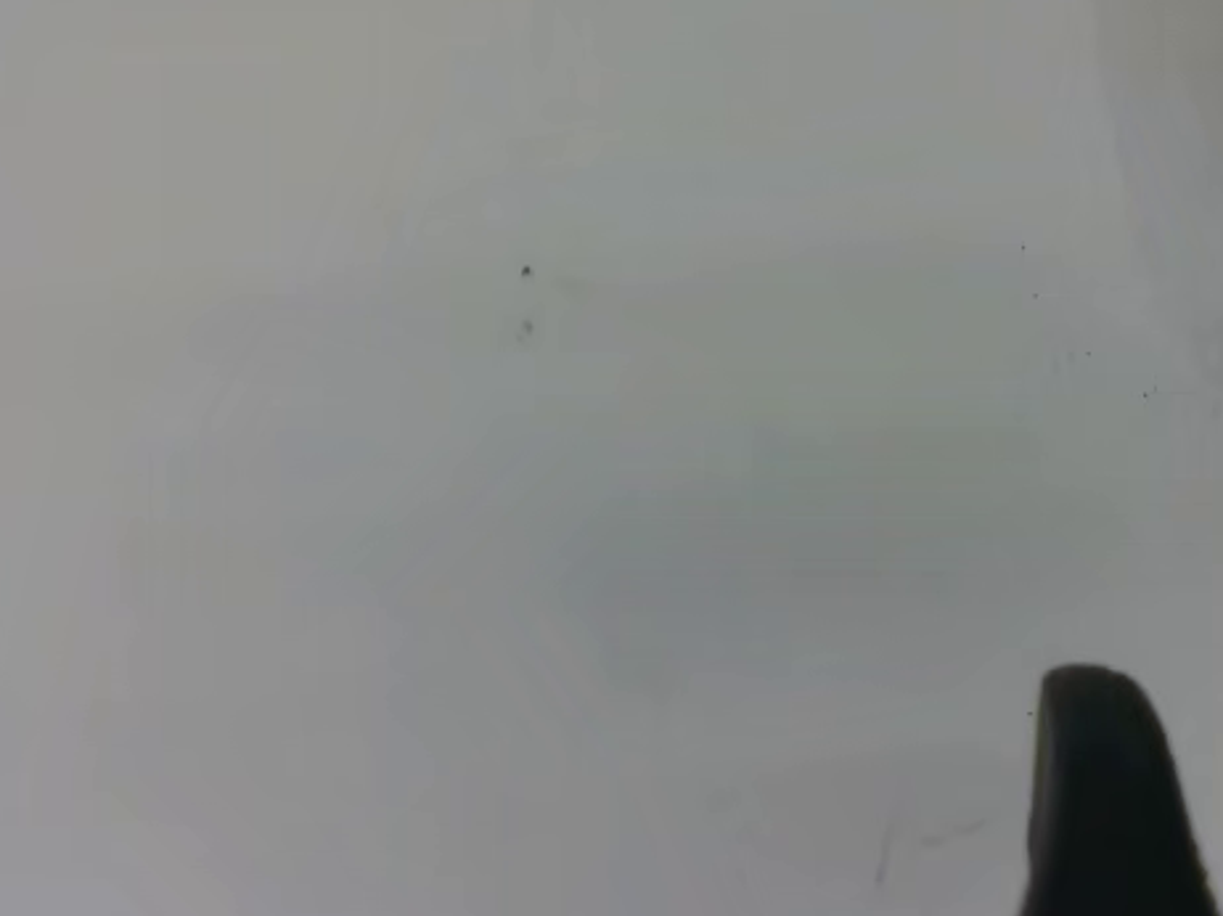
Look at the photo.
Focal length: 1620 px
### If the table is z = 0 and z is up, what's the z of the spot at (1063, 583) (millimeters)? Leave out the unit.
0

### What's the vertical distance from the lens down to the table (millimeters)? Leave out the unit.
429

